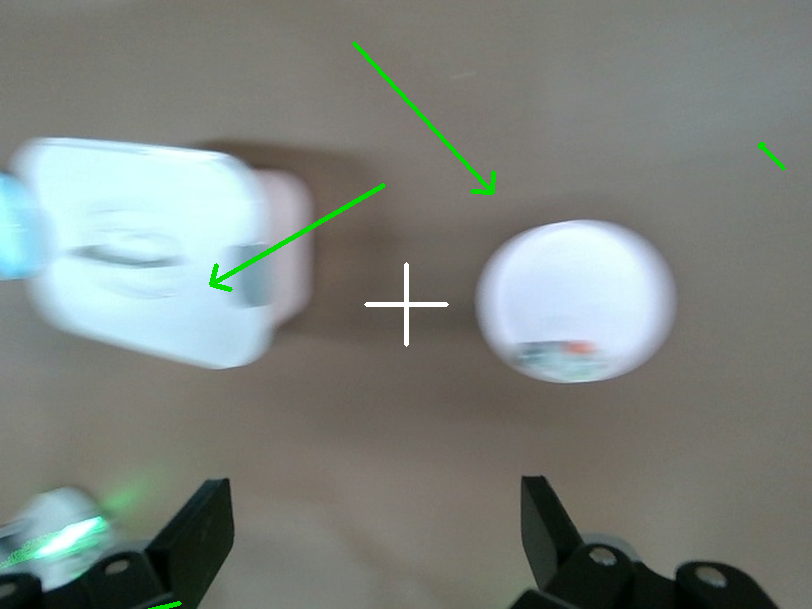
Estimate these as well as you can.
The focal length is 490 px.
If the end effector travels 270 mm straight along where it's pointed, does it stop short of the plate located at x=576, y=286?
Yes
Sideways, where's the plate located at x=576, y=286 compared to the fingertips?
199 mm to the right
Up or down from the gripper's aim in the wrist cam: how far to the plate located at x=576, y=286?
38 mm up
